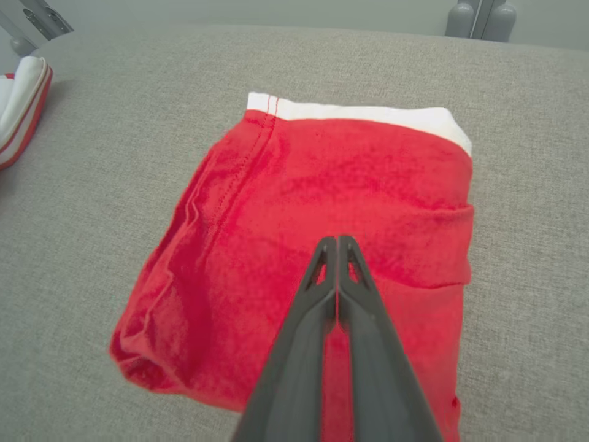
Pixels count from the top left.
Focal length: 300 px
For this image, is the spot at <83, 323> less than 100 mm away from the camera? Answer yes or no. no
which is deeper the spot at <75, 398> or the spot at <402, 147> the spot at <75, 398>
From the camera's point of view, is the spot at <380, 273> or the spot at <223, 419> farther away? the spot at <223, 419>
